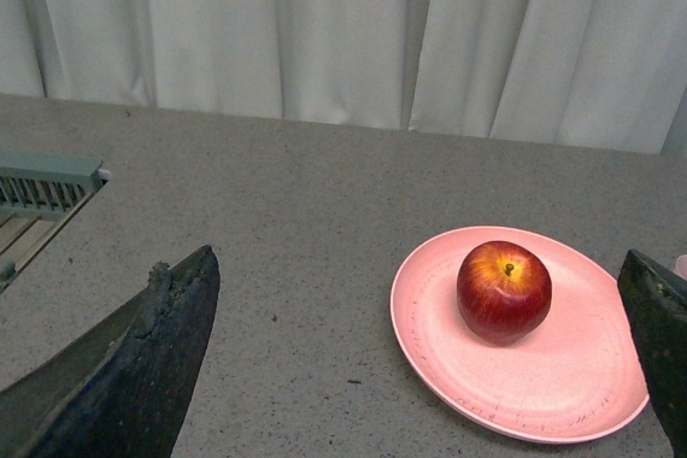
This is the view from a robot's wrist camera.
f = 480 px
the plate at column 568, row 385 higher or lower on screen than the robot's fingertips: Lower
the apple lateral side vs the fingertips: Right
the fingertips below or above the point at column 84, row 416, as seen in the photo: Above
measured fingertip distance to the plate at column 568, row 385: 35.9cm
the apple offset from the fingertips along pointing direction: 21.6cm
